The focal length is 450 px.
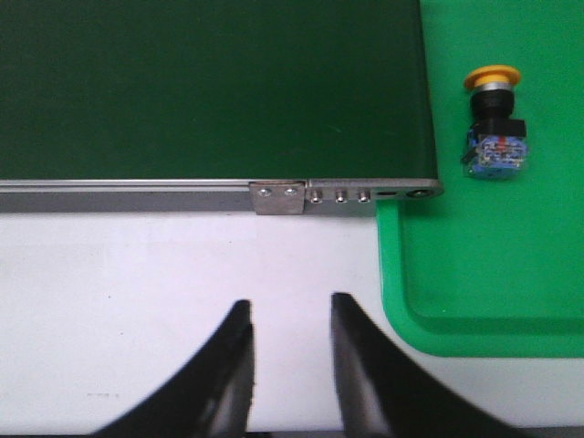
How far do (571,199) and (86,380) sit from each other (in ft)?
1.165

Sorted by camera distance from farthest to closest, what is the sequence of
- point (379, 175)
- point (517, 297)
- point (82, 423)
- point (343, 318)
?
point (517, 297), point (82, 423), point (379, 175), point (343, 318)

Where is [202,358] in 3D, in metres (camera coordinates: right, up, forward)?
(-0.016, -0.028, 0.084)

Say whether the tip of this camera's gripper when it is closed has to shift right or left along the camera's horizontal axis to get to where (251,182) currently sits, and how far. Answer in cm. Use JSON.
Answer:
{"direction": "left", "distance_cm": 2.5}

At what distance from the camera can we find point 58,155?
0.259m

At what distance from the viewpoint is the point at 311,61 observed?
0.279 m

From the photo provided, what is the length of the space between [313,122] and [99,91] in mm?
129

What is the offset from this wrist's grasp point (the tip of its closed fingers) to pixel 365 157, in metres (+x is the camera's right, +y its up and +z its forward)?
(0.042, 0.062, 0.146)

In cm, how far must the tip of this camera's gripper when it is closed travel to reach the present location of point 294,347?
19.1

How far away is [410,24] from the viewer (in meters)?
0.289

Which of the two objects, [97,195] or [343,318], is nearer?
[343,318]

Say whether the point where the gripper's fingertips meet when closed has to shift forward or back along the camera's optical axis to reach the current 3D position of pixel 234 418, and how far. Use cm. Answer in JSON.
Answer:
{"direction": "back", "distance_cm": 2.7}

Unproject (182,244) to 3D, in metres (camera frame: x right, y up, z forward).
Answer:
(-0.074, -0.025, 0.315)

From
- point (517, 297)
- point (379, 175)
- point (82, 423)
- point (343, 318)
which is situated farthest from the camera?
point (517, 297)

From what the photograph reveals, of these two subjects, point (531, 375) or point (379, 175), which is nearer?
point (379, 175)

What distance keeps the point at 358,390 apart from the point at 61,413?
0.263 metres

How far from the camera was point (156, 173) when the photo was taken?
259mm

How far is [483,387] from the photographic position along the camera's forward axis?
0.292m

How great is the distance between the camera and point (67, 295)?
30.3 cm

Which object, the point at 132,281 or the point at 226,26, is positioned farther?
the point at 132,281

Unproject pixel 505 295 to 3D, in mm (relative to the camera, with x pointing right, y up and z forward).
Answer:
(148, -59, 309)

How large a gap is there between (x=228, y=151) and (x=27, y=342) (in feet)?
0.600

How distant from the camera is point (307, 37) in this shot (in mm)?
284

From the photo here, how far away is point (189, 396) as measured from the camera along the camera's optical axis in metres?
0.071

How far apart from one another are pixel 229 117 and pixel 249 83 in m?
0.025

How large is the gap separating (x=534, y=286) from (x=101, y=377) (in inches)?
11.56

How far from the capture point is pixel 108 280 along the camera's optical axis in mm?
307
